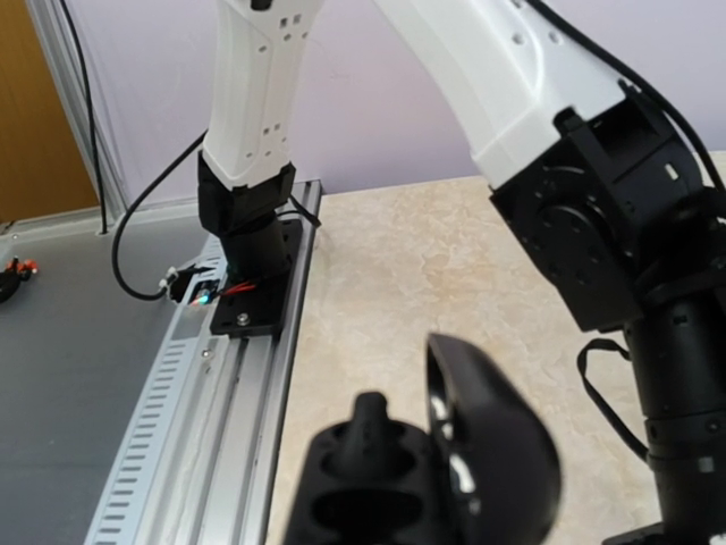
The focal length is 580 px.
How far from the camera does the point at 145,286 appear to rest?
62.9cm

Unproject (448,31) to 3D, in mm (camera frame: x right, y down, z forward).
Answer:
(40, -106, 241)

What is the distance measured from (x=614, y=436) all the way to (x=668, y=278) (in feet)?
0.653

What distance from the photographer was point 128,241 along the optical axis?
0.728 metres

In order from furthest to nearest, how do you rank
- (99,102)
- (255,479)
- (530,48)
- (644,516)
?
(99,102), (255,479), (644,516), (530,48)

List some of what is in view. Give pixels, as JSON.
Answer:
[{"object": "open glossy black charging case", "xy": [454, 466]}]

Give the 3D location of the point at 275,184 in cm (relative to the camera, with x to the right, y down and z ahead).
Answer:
(-7.4, -7.9, 51.4)

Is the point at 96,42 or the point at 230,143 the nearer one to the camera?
the point at 230,143

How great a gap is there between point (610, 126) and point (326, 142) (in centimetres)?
56.2

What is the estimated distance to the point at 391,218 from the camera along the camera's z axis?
66.7 centimetres

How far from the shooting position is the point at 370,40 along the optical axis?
2.221 ft

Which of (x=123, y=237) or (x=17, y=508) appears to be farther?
(x=123, y=237)

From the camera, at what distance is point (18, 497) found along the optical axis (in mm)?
399

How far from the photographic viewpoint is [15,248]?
772 millimetres

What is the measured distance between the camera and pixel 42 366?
1.749 feet

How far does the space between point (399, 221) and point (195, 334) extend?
0.261 metres

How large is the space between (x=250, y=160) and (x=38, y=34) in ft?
1.397

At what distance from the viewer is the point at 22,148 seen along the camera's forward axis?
4.387 ft
